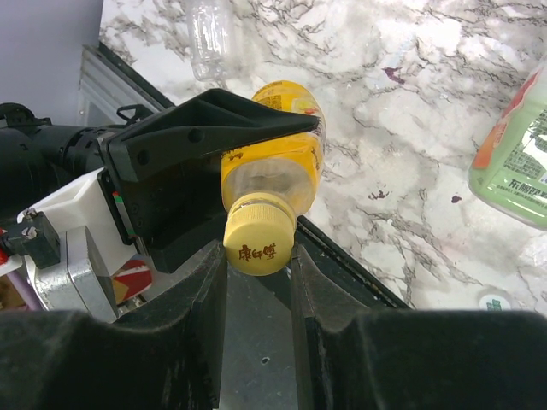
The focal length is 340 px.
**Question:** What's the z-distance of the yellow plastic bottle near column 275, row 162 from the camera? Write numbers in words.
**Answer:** one hundred eighty-six millimetres

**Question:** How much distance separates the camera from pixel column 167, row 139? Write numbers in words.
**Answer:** one hundred seventy-eight millimetres

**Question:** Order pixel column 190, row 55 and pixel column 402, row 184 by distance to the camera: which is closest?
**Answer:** pixel column 402, row 184

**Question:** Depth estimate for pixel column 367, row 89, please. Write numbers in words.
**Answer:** three hundred seventy-three millimetres

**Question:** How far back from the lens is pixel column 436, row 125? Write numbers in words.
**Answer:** three hundred forty-four millimetres

